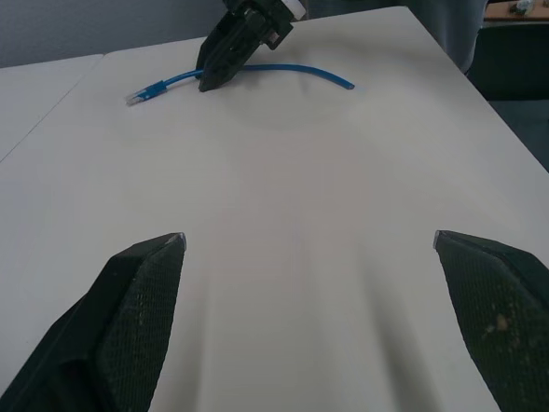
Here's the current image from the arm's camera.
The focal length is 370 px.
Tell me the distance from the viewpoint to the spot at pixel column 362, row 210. 0.227 m
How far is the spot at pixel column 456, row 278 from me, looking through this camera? 0.091 m
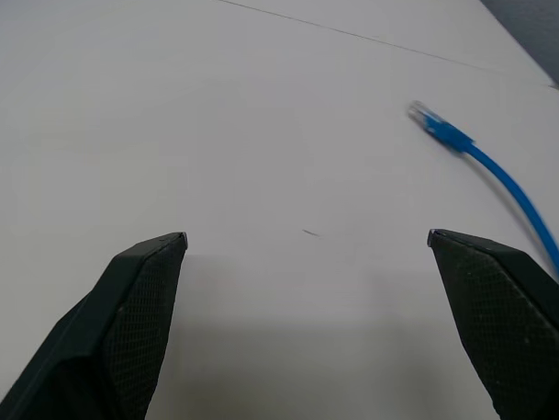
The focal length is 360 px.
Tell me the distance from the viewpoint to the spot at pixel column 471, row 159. 0.210 m
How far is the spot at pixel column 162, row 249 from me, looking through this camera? 0.083 m
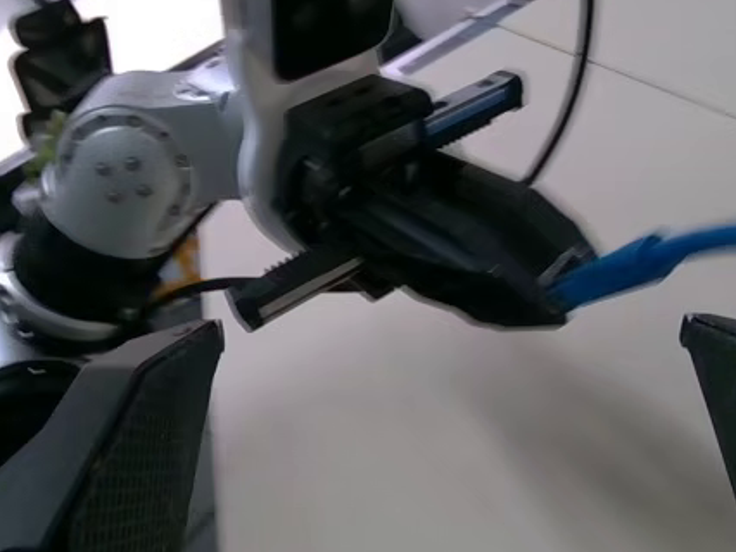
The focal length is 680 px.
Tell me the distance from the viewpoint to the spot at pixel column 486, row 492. 0.300 m
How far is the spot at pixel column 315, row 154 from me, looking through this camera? 0.201 m
